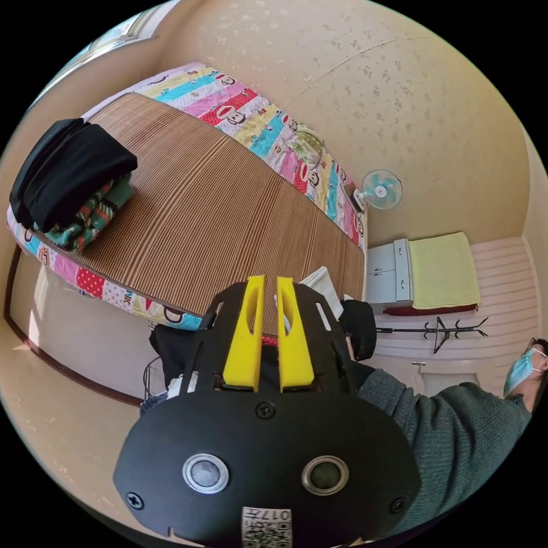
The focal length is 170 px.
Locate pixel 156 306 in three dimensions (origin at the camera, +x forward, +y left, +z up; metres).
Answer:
(0.396, 0.332, -0.089)

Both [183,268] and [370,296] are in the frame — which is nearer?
[183,268]

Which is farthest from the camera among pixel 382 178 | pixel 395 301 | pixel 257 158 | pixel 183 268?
pixel 395 301

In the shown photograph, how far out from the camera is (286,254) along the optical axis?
731mm

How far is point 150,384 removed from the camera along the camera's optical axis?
0.69 metres

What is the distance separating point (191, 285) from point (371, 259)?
2.29 meters

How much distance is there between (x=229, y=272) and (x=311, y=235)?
0.50 meters

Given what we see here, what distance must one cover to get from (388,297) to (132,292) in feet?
7.28

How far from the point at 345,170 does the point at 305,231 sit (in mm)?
1016

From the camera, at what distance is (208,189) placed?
544 mm

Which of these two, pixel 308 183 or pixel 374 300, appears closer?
pixel 308 183

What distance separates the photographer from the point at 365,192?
48.12 inches

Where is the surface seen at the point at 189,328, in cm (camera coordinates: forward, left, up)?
(45.5, 26.1, -16.7)

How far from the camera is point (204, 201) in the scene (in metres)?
0.53

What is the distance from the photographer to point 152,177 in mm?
419

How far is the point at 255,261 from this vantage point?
0.63 meters

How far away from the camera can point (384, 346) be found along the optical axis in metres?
1.87

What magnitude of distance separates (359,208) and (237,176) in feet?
3.84

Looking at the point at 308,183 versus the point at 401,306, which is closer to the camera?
the point at 308,183

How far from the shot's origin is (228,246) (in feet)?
1.87

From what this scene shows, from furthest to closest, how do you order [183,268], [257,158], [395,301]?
[395,301] > [257,158] > [183,268]

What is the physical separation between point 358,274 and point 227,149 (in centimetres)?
111.8

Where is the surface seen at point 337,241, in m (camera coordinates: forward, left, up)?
(1.016, -0.410, 0.214)
